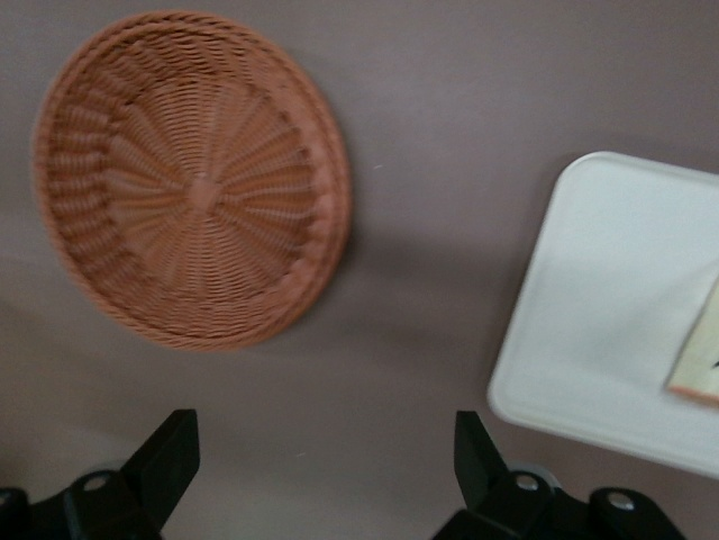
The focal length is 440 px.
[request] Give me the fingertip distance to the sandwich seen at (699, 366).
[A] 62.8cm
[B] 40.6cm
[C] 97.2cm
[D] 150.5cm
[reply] [B]
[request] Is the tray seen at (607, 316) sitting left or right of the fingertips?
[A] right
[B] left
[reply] [A]
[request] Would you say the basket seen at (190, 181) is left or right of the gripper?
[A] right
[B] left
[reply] [B]
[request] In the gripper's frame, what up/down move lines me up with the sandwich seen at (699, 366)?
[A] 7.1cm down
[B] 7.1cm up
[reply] [A]
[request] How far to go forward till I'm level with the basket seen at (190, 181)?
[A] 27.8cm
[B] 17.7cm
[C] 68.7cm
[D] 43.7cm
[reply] [A]
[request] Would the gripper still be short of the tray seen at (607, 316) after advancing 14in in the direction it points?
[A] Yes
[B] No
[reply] [B]
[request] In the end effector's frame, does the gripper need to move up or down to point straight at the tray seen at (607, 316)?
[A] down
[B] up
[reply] [A]
